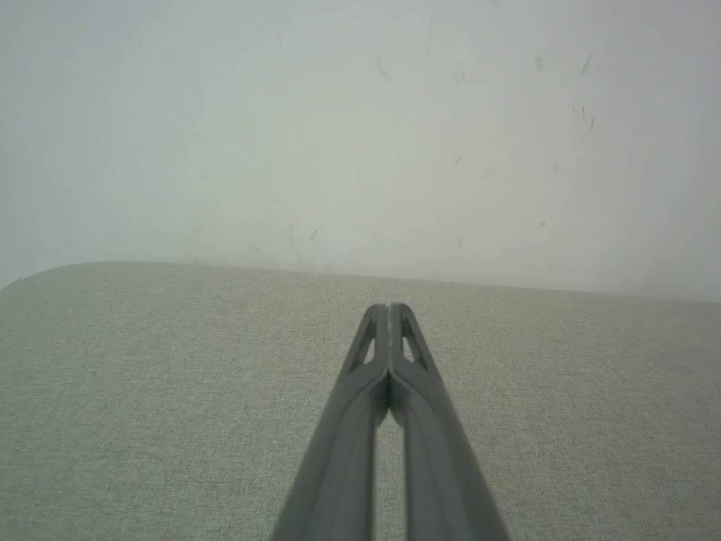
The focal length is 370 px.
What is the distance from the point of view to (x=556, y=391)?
26.9 cm

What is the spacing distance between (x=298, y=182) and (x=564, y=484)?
1.534 feet

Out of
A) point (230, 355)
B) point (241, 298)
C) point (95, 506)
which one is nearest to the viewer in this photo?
point (95, 506)

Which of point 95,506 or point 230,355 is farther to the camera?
point 230,355

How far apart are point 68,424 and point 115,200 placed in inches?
16.91

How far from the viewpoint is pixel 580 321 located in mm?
355

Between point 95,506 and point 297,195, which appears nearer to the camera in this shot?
point 95,506

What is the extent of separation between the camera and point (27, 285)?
1.378 feet

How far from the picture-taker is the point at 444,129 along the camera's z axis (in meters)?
0.477

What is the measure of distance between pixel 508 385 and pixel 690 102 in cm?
48.5

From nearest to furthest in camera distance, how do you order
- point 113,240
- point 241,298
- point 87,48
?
1. point 241,298
2. point 87,48
3. point 113,240

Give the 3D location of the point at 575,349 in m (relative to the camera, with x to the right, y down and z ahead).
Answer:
(0.193, 0.072, 0.315)

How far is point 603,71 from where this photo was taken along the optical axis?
423mm

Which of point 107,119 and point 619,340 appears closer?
point 619,340

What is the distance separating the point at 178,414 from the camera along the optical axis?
0.251 meters

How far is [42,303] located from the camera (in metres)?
0.372

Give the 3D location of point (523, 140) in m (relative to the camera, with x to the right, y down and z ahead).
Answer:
(0.221, -0.177, 0.476)

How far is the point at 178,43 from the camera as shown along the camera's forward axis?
0.452m

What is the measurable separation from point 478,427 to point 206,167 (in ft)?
1.606

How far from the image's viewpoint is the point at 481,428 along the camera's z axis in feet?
0.787

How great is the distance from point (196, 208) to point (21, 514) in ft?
1.458

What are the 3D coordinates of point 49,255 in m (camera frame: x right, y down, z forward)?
(-0.500, -0.025, 0.632)

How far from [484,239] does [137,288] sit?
45.4 cm
